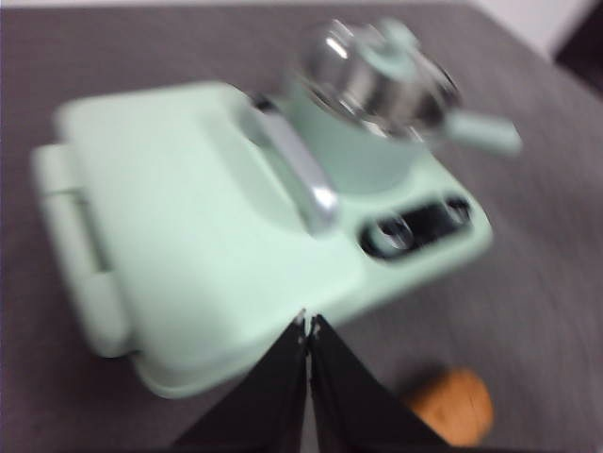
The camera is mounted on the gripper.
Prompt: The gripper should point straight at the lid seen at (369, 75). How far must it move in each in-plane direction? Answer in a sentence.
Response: It needs 53 millimetres to the right and 64 millimetres up.

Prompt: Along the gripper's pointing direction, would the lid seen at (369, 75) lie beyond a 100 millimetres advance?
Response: yes

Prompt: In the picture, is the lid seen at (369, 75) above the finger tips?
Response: Yes.

